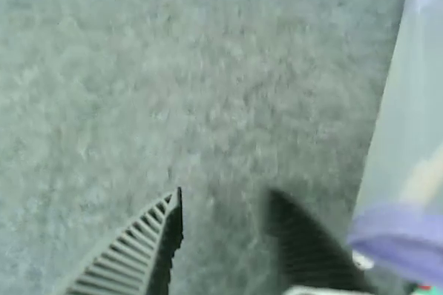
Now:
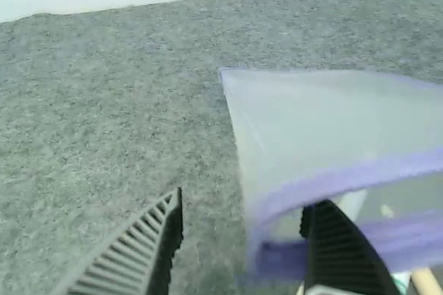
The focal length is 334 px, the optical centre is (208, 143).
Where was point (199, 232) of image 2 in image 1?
[280, 144]
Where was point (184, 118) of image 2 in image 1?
[278, 17]
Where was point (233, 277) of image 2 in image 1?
[309, 195]
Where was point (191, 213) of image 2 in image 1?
[274, 123]
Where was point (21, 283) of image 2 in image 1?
[102, 157]
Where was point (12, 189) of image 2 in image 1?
[94, 65]
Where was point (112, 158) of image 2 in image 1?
[195, 51]
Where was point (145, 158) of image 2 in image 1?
[230, 57]
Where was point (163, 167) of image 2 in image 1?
[249, 70]
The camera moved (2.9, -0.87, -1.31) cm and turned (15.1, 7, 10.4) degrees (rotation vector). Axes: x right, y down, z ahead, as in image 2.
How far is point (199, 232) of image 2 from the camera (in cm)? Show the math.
Match in image 1: (280, 144)
Lens distortion: small
With the camera's turn undone = (280, 144) rotated by (-15.1, -7, -10.4) degrees = (247, 223)
Parallax in x = 247 − 199 = 48 px
Pixels from centre = 247 − 208 = 39 px
Depth = (focal length × move right − pixels from centre × move ahead) ÷ parallax = (334 × 2.9 − 39 × (-1.31)) ÷ 48 = (968.6 − (-51.09)) ÷ 48 = 1019.69 ÷ 48 = 21.2 cm
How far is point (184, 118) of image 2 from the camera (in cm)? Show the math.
Match in image 1: (278, 17)
Lens distortion: small
With the camera's turn undone = (278, 17) rotated by (-15.1, -7, -10.4) degrees = (219, 105)
Parallax in x = 219 − 184 = 35 px
Pixels from centre = 219 − 208 = 11 px
Depth = (focal length × move right − pixels from centre × move ahead) ÷ parallax = (334 × 2.9 − 11 × (-1.31)) ÷ 35 = (968.6 − (-14.41)) ÷ 35 = 983.01 ÷ 35 = 28.1 cm
